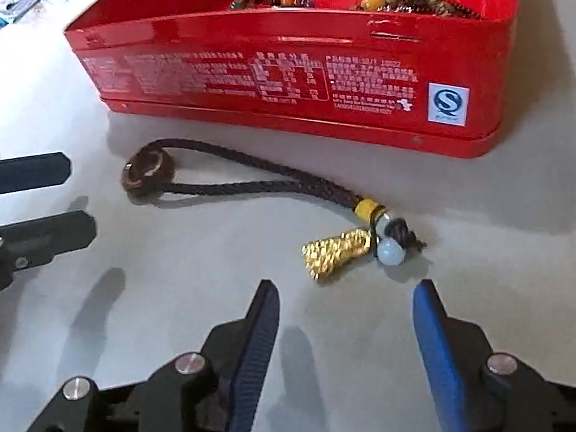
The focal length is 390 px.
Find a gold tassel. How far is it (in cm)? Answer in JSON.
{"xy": [325, 257], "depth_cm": 14.1}
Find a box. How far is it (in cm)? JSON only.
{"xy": [162, 44], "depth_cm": 16.0}
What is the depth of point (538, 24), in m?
0.219
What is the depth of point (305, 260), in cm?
14.3
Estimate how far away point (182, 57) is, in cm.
16.4
